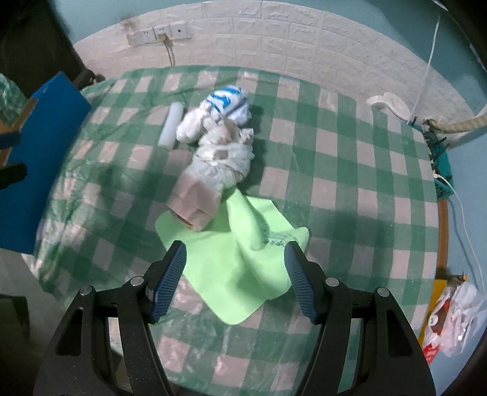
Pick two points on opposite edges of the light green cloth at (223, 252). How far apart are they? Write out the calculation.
Actual size: about 11.7 cm
Edge pixels: (186, 278), (281, 214)
Size in the image = sqrt((281 - 186)^2 + (278 - 214)^2) = 115 px
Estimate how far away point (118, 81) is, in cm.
25.3
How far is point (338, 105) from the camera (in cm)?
21.3
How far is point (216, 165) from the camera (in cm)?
16.8
